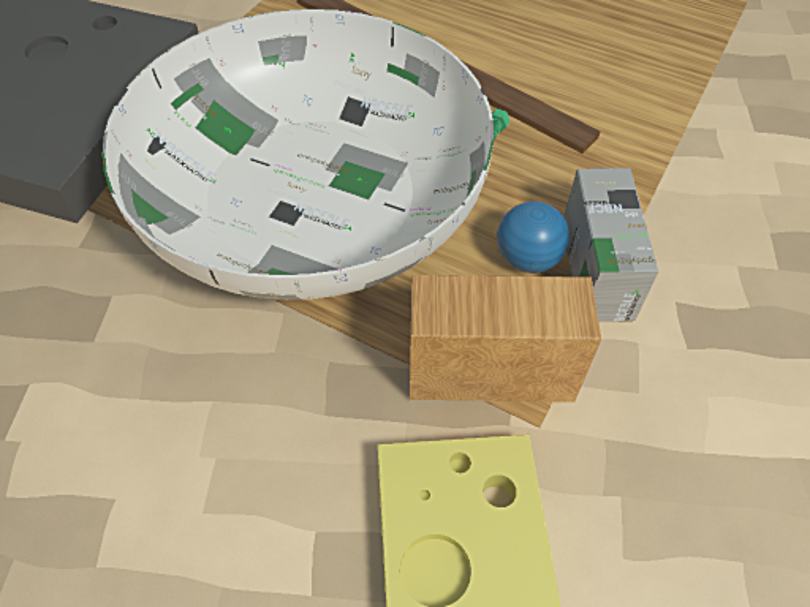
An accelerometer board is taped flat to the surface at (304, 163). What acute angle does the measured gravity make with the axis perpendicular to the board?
0°
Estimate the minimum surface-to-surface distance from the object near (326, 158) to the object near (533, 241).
2.0 cm
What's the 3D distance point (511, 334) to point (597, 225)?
9.4 cm
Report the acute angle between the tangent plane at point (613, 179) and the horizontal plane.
0°
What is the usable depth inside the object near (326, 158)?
5.2 cm
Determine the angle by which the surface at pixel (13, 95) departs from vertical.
90°
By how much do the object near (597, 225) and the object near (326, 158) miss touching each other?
4.8 cm
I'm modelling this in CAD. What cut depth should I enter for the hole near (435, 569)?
0.7 cm
